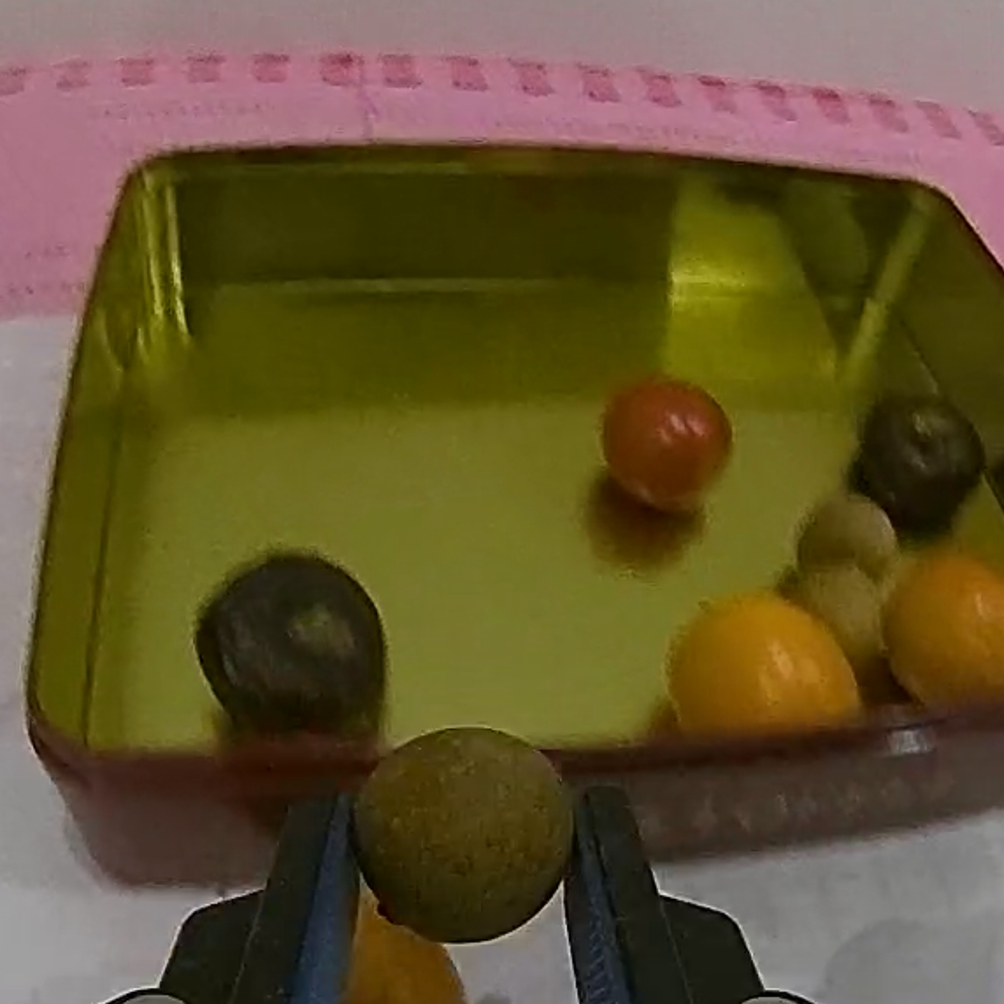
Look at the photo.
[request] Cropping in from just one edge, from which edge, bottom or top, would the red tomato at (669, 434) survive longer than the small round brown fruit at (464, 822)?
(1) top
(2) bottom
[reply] 2
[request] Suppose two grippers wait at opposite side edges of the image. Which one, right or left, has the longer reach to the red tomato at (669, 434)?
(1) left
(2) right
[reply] 1
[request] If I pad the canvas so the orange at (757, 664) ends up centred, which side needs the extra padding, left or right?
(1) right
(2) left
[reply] 1
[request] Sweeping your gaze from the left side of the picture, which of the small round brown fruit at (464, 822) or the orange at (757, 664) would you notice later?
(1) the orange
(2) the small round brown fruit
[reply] 1
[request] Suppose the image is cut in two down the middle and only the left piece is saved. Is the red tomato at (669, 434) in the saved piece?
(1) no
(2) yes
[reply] 1
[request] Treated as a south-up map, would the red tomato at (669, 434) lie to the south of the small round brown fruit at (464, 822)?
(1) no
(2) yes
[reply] 2
